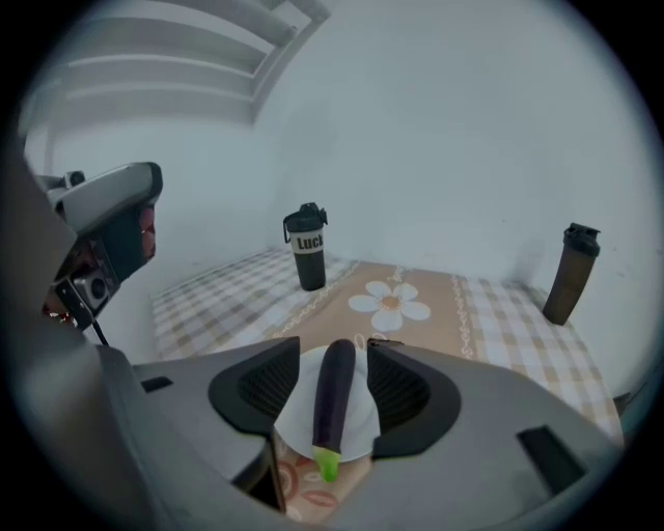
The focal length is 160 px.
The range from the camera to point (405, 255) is 49.6 centimeters.
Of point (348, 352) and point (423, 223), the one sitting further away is point (423, 223).
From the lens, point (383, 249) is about 52.8 centimeters away.
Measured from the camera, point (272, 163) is 63.2 centimeters away.
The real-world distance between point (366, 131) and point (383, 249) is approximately 39.7 centimeters.
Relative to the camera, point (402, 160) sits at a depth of 38.8 centimeters.
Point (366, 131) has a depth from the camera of 39.9 centimeters.
